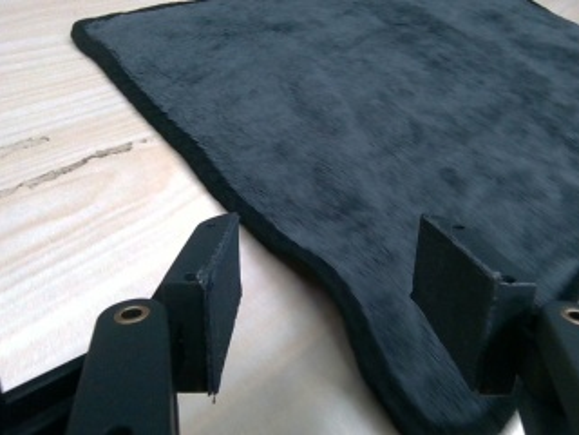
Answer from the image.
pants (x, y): pants not visible
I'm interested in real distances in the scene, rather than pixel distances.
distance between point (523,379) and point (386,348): 7.8 centimetres
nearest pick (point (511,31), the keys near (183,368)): not found
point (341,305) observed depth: 15.0 centimetres
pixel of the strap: strap not visible
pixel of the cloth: (417,116)
